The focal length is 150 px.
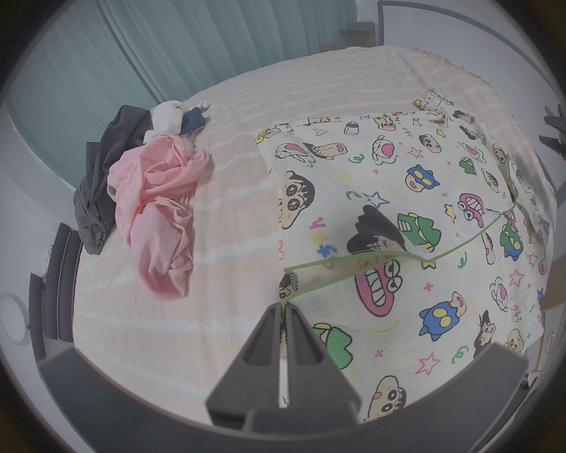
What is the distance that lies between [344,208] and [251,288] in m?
0.112

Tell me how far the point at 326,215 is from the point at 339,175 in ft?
0.292

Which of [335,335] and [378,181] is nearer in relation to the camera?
[335,335]

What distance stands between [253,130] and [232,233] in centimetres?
22.0

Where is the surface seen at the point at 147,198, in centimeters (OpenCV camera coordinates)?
(-18.4, -3.9, 16.4)

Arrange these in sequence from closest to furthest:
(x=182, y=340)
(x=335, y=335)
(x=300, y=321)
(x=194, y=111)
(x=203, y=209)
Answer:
(x=300, y=321)
(x=335, y=335)
(x=182, y=340)
(x=203, y=209)
(x=194, y=111)

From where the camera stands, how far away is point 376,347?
8.9 centimetres

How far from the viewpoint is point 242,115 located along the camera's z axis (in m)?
0.320

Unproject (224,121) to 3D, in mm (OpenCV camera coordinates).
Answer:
(-149, -270, 329)

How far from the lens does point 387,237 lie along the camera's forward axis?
94 mm

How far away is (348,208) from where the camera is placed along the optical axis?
0.110 m

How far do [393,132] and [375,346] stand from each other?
0.286 metres

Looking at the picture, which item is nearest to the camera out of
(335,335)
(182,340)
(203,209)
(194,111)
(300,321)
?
(300,321)

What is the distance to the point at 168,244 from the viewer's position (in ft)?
0.467

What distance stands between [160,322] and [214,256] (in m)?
0.121

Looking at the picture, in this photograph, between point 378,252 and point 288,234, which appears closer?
point 378,252

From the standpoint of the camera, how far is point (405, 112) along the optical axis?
21.2cm

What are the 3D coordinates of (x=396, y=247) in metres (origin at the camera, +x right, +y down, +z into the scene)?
(0.080, 0.015, 0.091)

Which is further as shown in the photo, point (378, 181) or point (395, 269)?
point (378, 181)

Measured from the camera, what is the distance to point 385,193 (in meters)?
0.150

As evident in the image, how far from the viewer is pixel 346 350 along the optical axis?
3.61 inches

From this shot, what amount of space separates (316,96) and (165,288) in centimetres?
46.2

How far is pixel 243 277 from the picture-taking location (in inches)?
5.88
